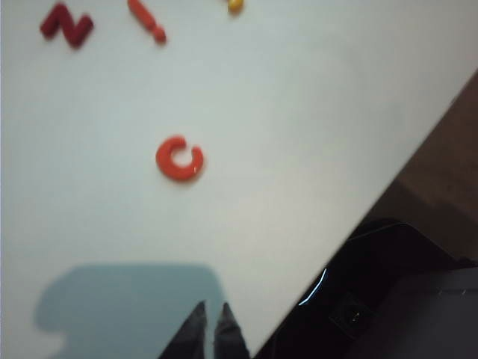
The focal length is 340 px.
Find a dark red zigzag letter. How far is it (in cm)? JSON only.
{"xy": [67, 25], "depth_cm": 18.9}
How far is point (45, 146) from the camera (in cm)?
17.7
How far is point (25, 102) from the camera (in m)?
0.182
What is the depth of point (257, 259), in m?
0.168
